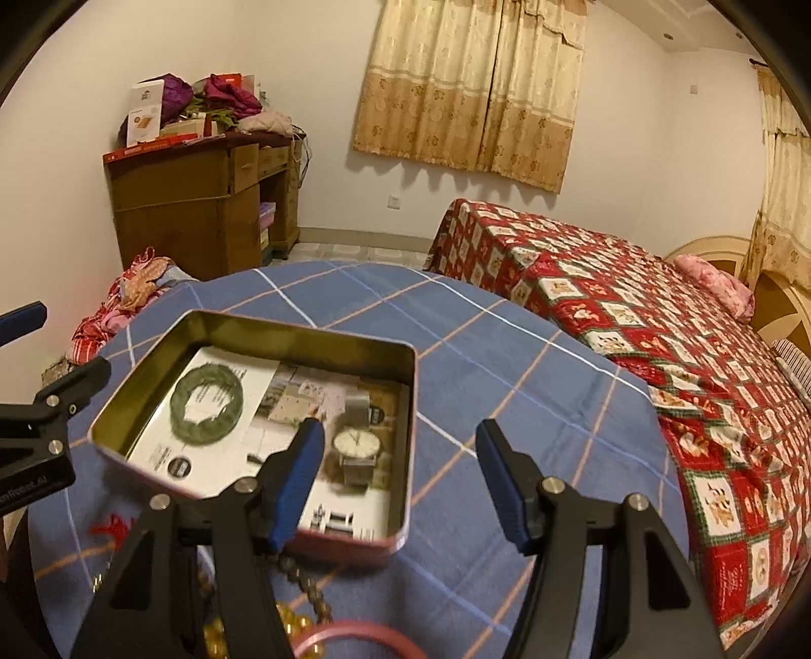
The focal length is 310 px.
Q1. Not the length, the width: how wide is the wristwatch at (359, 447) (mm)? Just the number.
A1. 23

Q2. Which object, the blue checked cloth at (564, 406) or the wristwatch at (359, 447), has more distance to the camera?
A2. blue checked cloth

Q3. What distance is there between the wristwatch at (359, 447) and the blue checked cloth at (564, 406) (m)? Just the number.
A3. 0.196

